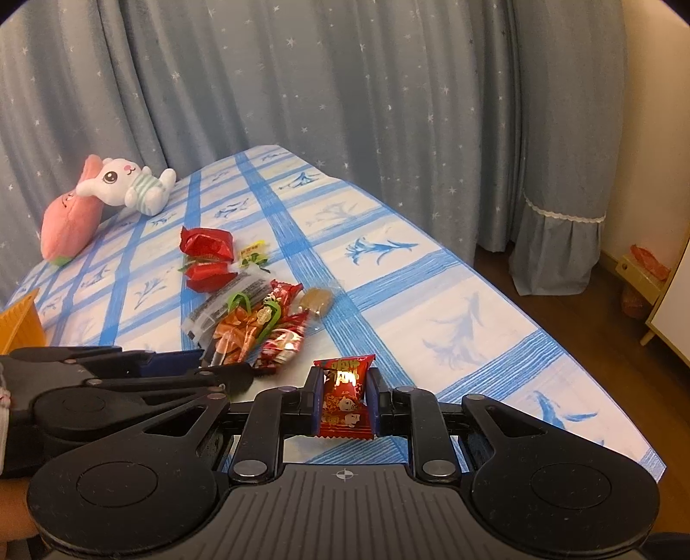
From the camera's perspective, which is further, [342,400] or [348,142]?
[348,142]

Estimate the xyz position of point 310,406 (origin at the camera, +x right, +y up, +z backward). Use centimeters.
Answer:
(-1.0, -3.3, -9.4)

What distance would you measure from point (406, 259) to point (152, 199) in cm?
46.9

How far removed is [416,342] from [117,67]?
0.86m

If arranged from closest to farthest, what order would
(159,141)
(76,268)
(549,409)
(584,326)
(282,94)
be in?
(549,409), (76,268), (159,141), (282,94), (584,326)

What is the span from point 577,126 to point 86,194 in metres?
1.28

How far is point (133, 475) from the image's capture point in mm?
46

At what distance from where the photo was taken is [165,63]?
1.673ft

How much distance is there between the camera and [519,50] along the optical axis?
723mm

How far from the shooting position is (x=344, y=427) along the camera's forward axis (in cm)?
13.1

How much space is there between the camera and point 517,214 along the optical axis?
1211 millimetres

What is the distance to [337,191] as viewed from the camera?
1.326 feet

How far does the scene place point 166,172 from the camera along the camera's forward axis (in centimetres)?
52.5

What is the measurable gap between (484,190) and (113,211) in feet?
4.30

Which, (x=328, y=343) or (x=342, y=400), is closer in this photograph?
(x=342, y=400)

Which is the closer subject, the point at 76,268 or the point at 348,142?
the point at 76,268

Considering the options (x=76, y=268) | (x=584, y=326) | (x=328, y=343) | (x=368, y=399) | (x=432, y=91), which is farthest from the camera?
(x=584, y=326)

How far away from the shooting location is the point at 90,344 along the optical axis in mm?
275

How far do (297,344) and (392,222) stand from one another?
0.17 meters

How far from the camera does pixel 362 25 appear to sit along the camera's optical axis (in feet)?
2.28

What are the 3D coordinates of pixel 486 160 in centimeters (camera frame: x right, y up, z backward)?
(56.1, 53.9, -109.8)

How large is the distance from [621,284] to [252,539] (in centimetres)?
169.1

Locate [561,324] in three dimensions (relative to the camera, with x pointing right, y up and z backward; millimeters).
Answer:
(850, -101, -1050)
